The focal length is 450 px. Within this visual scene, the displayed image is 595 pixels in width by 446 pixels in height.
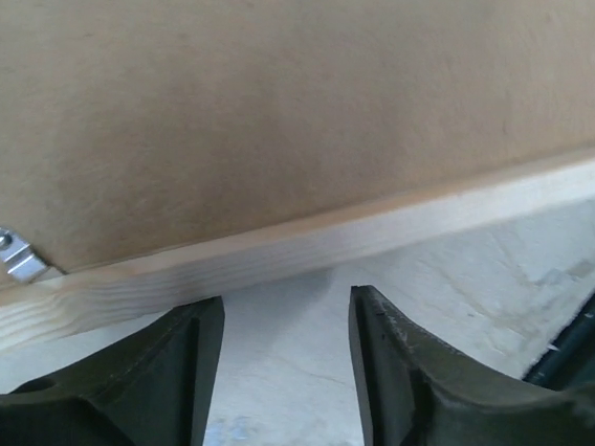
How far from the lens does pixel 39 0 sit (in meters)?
0.099

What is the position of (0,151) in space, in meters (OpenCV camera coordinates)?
(-0.073, -0.018, 0.112)

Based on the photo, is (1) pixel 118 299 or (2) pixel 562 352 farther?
(2) pixel 562 352

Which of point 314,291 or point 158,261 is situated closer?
point 158,261

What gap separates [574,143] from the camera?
0.554 feet

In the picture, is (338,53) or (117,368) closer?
(117,368)

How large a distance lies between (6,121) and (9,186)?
17 mm

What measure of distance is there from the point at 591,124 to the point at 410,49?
8.9 cm

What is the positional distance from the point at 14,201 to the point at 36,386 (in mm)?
66

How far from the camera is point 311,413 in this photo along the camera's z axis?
0.645ft

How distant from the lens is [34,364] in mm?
144

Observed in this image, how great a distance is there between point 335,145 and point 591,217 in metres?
0.126

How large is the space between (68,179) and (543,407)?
4.67 inches

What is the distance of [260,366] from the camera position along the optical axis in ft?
0.569

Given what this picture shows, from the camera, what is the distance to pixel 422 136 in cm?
14.7

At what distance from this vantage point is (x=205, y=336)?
0.119m

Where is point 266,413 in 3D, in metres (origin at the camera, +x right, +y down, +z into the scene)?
(-0.013, 0.079, 0.188)

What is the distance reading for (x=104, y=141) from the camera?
117 millimetres

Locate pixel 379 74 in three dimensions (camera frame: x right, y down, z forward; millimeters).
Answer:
(24, -43, 131)

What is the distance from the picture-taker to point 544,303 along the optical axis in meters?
0.207

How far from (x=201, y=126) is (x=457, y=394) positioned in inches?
3.65

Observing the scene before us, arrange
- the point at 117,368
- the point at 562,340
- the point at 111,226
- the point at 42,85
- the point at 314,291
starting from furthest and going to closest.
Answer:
the point at 562,340
the point at 314,291
the point at 111,226
the point at 42,85
the point at 117,368

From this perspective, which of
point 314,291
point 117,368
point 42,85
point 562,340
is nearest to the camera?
point 117,368
